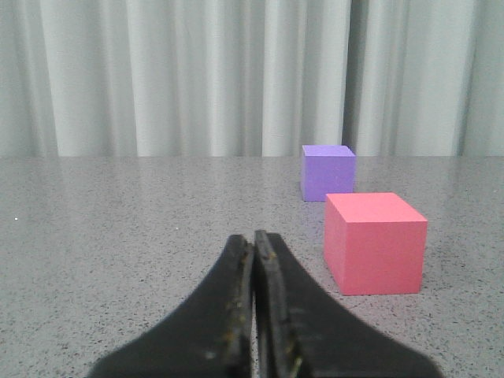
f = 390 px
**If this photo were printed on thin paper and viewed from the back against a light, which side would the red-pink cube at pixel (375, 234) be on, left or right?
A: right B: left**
B

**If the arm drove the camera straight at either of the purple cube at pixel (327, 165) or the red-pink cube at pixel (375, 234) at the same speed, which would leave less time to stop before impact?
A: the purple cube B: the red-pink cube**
B

